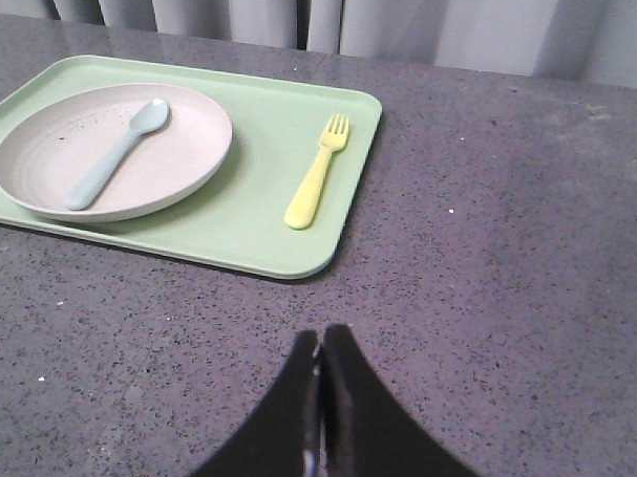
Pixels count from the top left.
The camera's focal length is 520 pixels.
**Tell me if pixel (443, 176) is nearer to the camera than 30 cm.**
no

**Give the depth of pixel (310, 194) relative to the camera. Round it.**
About 43 cm from the camera.

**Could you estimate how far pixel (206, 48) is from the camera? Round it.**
The camera is 65 cm from pixel (206, 48).

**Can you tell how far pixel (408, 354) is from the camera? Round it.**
That's 33 cm.

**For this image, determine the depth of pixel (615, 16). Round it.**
The depth is 57 cm.

